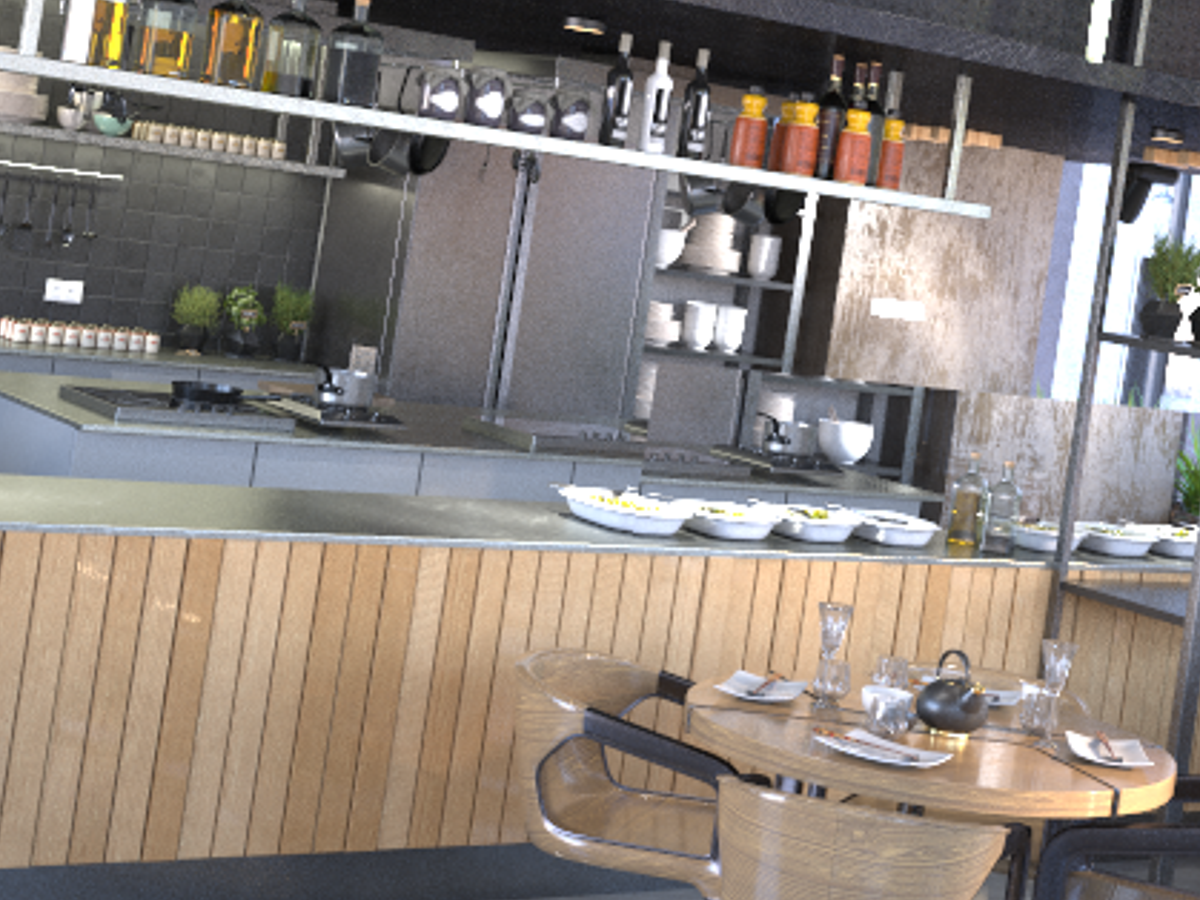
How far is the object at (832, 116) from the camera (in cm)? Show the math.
Endpoints: (837, 53), (827, 179)
Physical size ≈ 36.7 cm
Size in the image = √((837 - 827)² + (179 - 53)²) = 126 px
Focal length ≈ 2540 px
Distance = focal length × physical size / size in the image = 2540 × 36.7 / 126 = 739.8 cm
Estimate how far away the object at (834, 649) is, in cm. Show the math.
Endpoints: (834, 602), (827, 707)
Physical size ≈ 23.7 cm
Size in the image = √((834 - 827)² + (707 - 602)²) = 105 px
Distance = focal length × physical size / size in the image = 2540 × 23.7 / 105 = 573.3 cm
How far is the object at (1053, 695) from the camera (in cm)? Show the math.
Endpoints: (1063, 641), (1044, 738)
Physical size ≈ 21.9 cm
Size in the image = √((1063 - 1044)² + (738 - 641)²) = 99 px
Distance = focal length × physical size / size in the image = 2540 × 21.9 / 99 = 561.9 cm
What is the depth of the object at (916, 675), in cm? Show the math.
Endpoints: (873, 667), (1022, 695)
Physical size ≈ 35.8 cm
Size in the image = √((1022 - 873)² + (695 - 667)²) = 152 px
Distance = focal length × physical size / size in the image = 2540 × 35.8 / 152 = 598.2 cm
